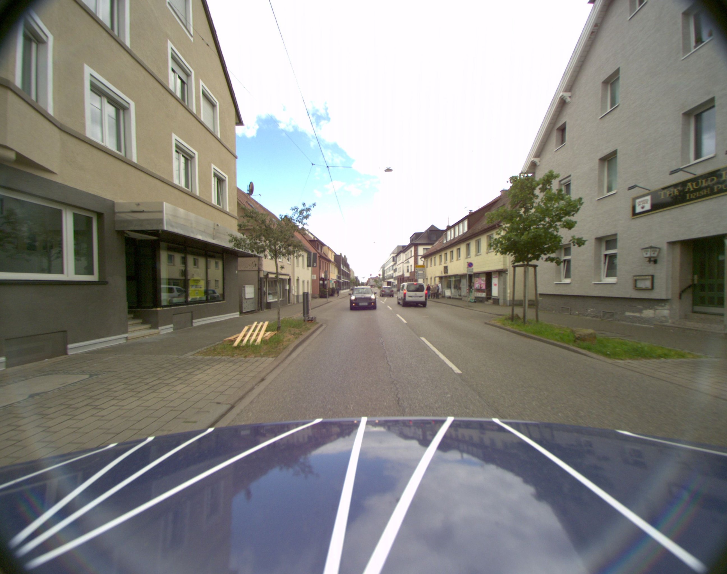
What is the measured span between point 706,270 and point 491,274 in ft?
42.3

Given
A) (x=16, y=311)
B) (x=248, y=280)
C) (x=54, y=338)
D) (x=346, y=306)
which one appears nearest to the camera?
(x=16, y=311)

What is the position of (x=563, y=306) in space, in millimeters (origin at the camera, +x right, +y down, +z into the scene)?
(9587, 815, 12313)

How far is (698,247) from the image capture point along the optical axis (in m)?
7.58

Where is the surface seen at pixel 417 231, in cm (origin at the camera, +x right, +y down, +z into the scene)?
(1047, -1152, 5060)

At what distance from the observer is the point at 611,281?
10.0 m

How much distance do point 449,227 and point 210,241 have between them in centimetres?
2657

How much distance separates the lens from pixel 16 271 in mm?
18034

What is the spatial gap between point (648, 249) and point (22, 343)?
16343 millimetres

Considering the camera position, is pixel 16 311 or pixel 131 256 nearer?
pixel 16 311

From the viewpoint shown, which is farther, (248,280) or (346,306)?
(346,306)

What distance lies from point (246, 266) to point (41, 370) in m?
11.1

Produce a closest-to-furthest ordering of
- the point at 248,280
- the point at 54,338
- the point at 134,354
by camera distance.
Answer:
the point at 54,338 → the point at 134,354 → the point at 248,280

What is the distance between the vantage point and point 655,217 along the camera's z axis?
27.0 feet

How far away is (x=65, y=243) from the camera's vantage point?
558 centimetres

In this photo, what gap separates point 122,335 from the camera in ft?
21.8

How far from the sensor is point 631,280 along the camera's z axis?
354 inches

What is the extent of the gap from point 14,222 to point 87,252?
333 centimetres

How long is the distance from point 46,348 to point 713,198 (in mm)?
16213

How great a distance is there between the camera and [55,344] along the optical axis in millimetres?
5283

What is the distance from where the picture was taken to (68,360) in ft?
17.9

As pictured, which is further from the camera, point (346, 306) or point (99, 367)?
point (346, 306)

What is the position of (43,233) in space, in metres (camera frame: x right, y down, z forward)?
(-7.93, -1.38, 6.30)
